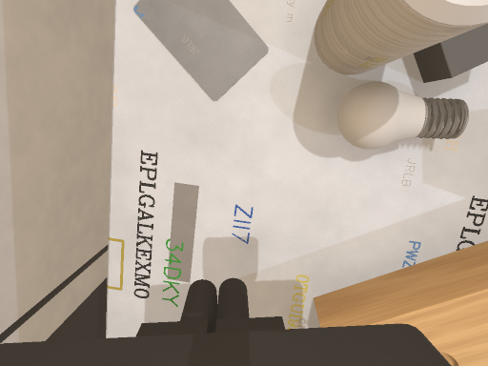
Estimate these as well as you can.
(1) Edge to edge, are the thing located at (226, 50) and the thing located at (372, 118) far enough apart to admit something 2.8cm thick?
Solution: yes
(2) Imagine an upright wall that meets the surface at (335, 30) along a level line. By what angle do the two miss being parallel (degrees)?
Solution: 0
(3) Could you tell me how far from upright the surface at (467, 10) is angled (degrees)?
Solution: 47
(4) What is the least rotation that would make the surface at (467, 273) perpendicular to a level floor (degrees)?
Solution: 0
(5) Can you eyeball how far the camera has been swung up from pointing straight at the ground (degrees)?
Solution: 14
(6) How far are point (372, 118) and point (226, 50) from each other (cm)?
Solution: 11.0
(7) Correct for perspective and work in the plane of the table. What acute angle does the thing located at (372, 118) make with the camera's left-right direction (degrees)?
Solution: 2
